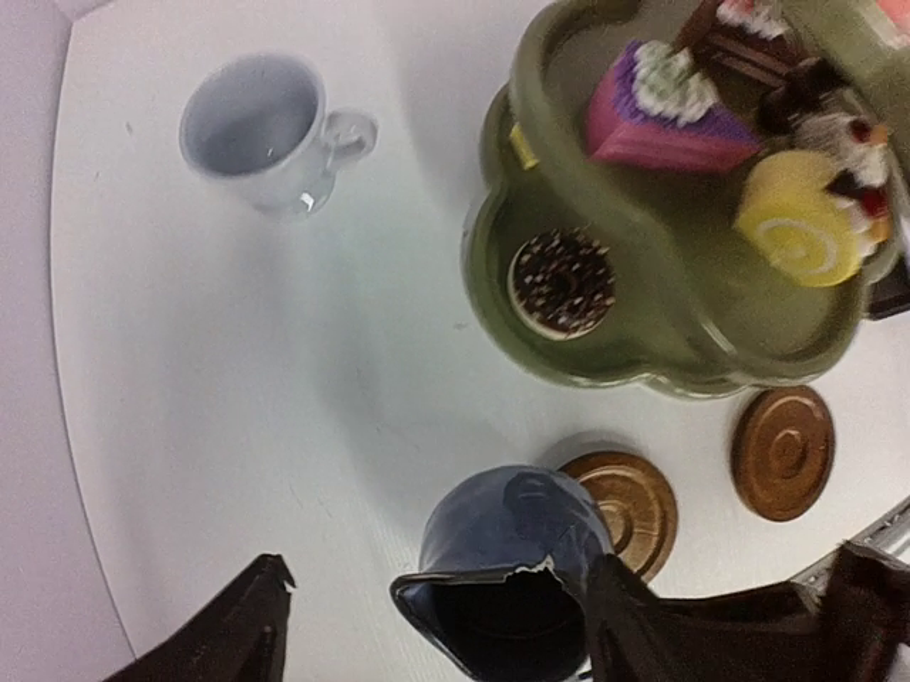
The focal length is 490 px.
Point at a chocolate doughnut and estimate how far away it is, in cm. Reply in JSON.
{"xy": [562, 280], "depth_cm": 29.0}
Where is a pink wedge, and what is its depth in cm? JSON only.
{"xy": [661, 121], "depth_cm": 16.0}
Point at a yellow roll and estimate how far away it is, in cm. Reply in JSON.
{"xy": [804, 228], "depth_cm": 15.5}
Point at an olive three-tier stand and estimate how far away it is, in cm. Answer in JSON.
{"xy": [569, 355], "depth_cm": 31.1}
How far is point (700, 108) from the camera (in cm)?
15.9
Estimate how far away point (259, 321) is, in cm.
31.7
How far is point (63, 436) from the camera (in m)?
0.30
